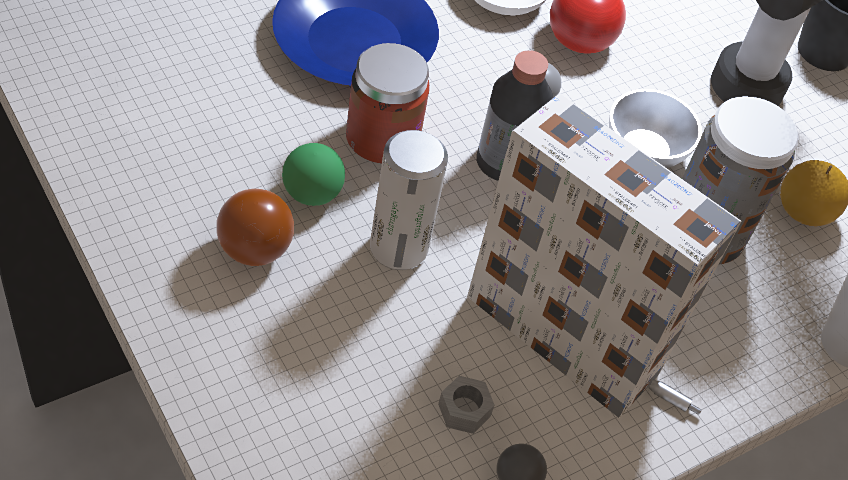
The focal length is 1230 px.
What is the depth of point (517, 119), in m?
1.103
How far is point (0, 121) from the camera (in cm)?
149.4
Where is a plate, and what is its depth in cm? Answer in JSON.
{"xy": [350, 31], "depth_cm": 126.4}
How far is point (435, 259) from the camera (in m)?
1.107
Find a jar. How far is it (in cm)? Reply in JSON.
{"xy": [386, 97], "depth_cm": 109.3}
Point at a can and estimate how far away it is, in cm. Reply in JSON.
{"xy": [407, 199], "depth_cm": 101.1}
